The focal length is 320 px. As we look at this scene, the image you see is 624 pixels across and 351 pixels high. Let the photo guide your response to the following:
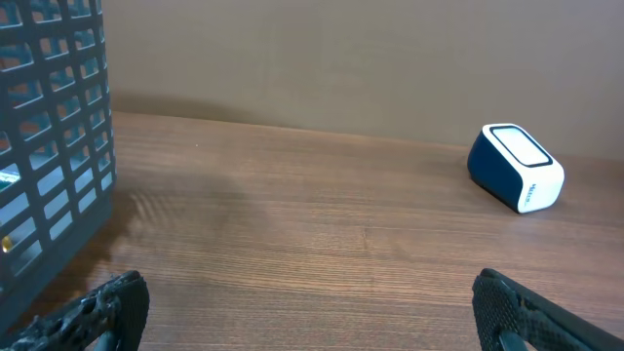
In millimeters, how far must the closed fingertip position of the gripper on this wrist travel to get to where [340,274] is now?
227

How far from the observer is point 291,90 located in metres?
0.579

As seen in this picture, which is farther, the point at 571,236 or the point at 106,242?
the point at 571,236

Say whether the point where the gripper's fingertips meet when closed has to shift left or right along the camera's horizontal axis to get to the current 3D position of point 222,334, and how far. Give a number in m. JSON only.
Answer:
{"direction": "left", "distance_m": 0.070}

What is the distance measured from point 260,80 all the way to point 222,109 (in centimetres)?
9.6

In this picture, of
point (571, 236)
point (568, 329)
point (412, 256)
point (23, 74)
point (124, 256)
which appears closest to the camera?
point (568, 329)

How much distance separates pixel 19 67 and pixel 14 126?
3.6 centimetres

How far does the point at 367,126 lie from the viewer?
614mm

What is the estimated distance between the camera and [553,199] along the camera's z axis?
453 millimetres

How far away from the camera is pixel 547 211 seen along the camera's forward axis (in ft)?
1.491

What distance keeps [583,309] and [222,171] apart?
440mm

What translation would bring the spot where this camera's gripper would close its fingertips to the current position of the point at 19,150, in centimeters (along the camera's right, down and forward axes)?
(-18.8, -4.9, 10.6)

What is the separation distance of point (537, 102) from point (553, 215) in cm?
24.9

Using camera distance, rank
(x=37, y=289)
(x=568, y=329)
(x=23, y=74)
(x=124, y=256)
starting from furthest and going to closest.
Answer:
(x=124, y=256) > (x=37, y=289) > (x=23, y=74) > (x=568, y=329)

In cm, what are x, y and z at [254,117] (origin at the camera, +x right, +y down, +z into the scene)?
(-11.4, -11.1, 61.0)

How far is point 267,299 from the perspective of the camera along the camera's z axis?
0.912 ft

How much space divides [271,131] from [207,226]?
0.880 feet

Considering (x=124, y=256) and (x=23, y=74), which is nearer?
(x=23, y=74)

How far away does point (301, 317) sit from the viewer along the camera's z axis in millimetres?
267

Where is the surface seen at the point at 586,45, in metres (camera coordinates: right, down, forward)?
(0.459, -0.218, 0.528)

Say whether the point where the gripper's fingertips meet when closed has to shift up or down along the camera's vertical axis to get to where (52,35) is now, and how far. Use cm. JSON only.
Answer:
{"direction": "up", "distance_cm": 12.9}

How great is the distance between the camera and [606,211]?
474 millimetres

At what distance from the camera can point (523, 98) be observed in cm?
58.1

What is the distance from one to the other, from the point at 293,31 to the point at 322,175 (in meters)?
0.252

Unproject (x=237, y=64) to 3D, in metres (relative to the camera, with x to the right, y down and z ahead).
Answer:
(-0.135, -0.194, 0.557)

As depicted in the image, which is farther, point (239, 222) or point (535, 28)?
point (535, 28)

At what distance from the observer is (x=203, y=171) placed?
0.440 metres
